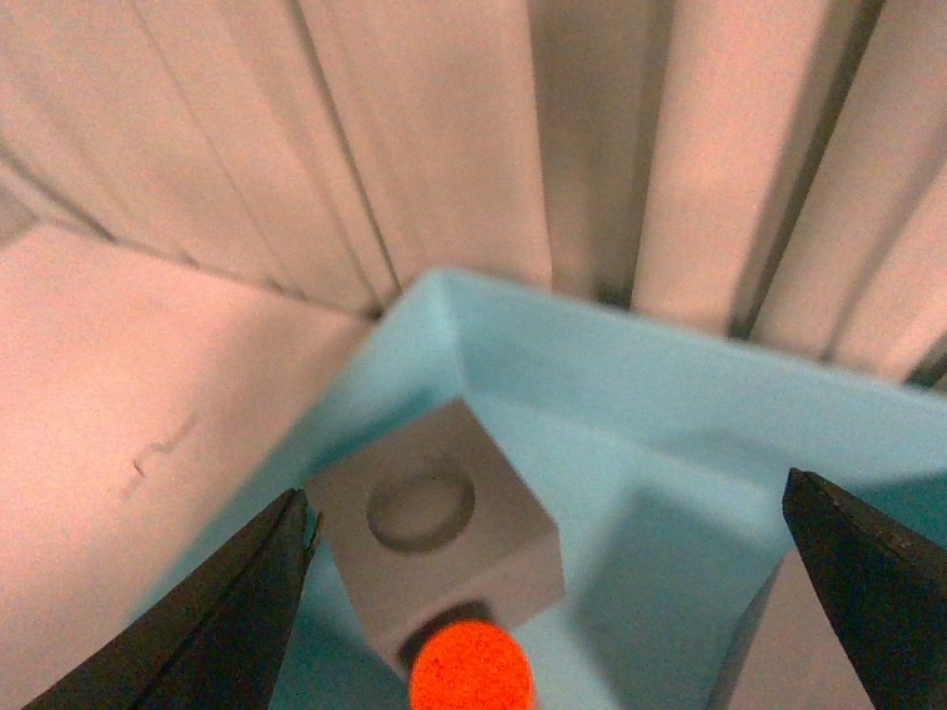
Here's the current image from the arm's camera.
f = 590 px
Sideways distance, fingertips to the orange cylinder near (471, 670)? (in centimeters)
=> Left: 0.9 cm.
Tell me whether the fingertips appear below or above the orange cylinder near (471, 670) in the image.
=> Above.
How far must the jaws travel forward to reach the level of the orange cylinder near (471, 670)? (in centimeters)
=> 5.6 cm.
